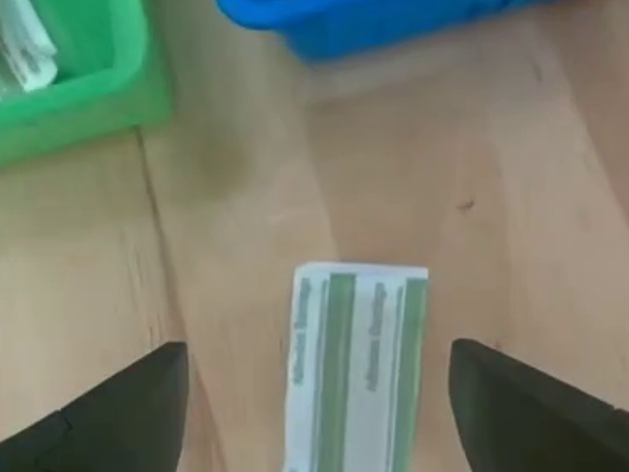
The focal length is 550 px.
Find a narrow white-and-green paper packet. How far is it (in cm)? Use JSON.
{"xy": [354, 405], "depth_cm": 14.8}
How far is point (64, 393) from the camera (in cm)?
15.9
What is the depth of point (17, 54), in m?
0.152
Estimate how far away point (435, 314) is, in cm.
14.6
